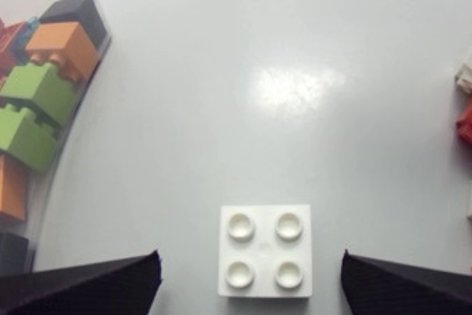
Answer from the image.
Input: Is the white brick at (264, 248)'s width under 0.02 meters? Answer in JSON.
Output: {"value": false}
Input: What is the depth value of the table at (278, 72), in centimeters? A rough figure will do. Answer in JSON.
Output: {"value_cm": 15}
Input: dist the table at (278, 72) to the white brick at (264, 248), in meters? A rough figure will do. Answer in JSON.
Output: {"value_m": 0.09}
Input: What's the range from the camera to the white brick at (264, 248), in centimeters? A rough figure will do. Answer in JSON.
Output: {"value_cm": 11}
